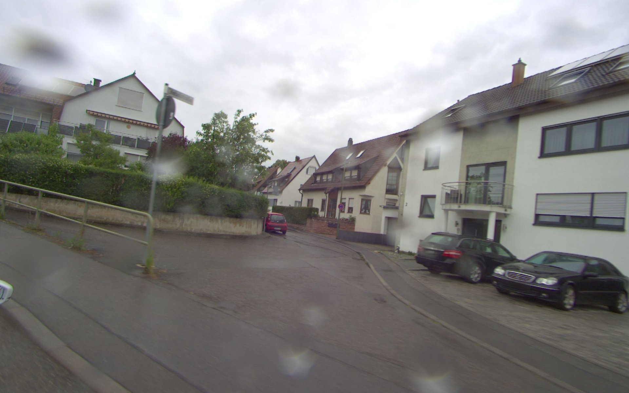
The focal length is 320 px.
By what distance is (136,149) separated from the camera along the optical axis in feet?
90.3

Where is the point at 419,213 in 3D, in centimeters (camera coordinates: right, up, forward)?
(618, -44, 1924)

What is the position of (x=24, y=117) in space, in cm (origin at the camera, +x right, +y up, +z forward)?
(-2548, 741, 2822)

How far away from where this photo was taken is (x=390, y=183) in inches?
1307

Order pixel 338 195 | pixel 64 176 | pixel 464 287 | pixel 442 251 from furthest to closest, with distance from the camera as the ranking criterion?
pixel 338 195 → pixel 64 176 → pixel 442 251 → pixel 464 287

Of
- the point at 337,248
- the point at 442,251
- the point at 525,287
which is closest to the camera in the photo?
the point at 525,287

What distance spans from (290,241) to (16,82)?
29463 millimetres

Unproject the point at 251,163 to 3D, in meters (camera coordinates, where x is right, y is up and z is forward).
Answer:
(-3.65, 2.27, 18.18)

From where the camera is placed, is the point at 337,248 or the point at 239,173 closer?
the point at 239,173

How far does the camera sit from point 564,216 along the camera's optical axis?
12.6 meters

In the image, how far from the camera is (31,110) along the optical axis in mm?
28404

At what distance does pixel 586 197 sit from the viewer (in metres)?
12.0

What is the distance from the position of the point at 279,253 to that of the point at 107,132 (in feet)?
72.8

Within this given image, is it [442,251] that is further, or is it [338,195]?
[338,195]

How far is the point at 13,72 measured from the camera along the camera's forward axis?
30.0 meters

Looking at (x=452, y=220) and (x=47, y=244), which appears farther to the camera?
(x=452, y=220)

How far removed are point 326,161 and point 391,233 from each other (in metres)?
19.2

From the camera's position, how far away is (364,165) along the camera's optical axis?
30.4m

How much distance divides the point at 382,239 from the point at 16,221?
72.1ft

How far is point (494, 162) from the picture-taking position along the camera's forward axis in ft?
50.4

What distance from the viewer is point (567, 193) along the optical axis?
12530mm

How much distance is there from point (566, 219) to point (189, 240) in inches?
577

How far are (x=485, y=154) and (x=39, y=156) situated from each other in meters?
19.6
